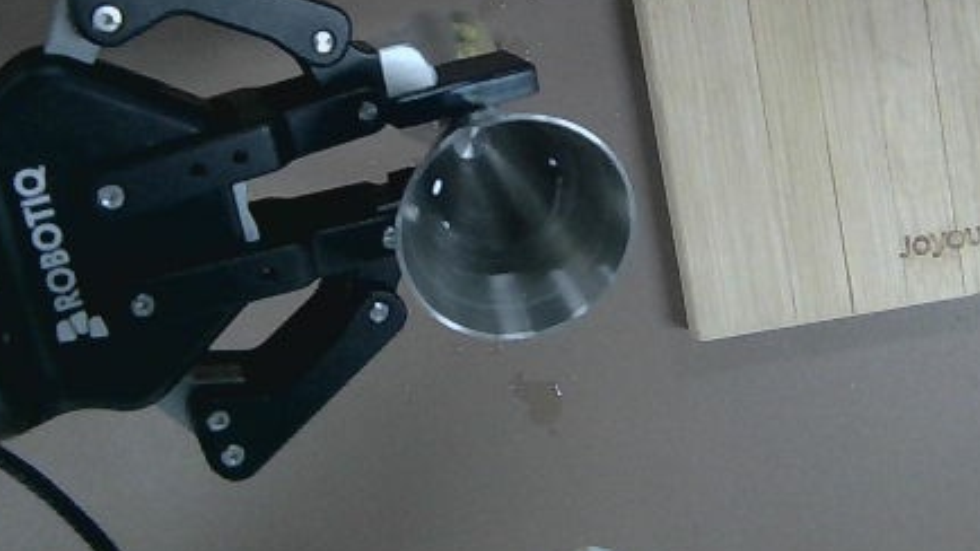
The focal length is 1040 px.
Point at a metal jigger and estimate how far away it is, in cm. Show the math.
Pixel: (515, 215)
Edge pixels: (398, 225), (631, 225)
Size in pixels = 631 - 398 = 233 px
Physical size ≈ 4.7 cm
Distance from the camera = focal length × physical size / size in pixels = 1040 × 4.7 / 233 = 21.0 cm
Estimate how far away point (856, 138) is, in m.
0.409
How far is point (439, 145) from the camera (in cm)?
19.7
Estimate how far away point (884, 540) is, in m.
0.442
